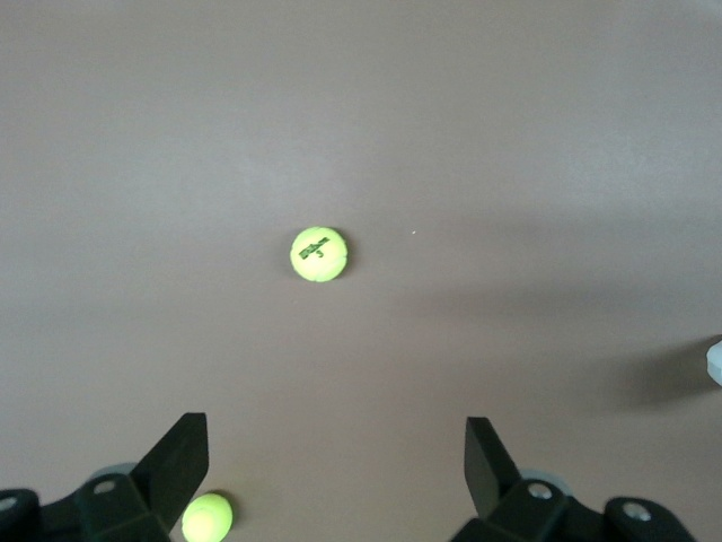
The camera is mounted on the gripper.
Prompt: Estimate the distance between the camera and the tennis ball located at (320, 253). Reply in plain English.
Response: It's about 51.9 centimetres away.

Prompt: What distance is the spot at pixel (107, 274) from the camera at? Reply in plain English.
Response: Maybe 60.3 centimetres.

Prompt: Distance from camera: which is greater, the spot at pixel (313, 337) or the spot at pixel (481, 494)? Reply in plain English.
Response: The spot at pixel (313, 337) is further away.

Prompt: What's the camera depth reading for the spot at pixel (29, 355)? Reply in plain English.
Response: 62.9 centimetres from the camera.

